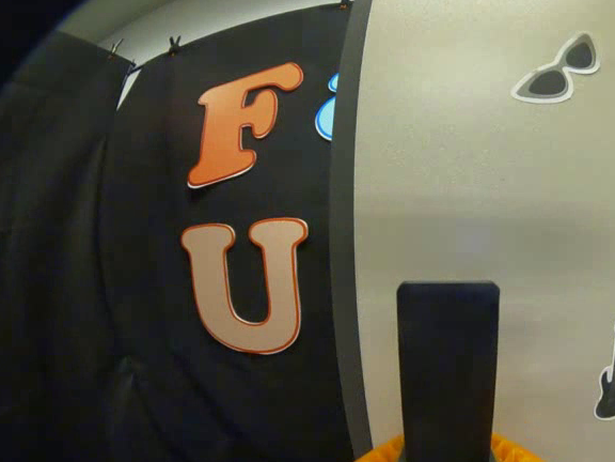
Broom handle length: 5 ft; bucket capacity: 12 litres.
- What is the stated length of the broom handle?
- 5 ft
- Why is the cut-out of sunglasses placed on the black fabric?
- The sunglasses cut-out is on the pale panel, not on the black fabric.
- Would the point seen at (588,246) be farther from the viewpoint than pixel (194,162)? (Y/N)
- N
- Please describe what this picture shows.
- The picture shows a black fabric backdrop bearing colourful cut-out letters, beside a pale panel decorated with cut-outs, with a dark upright object in the foreground.
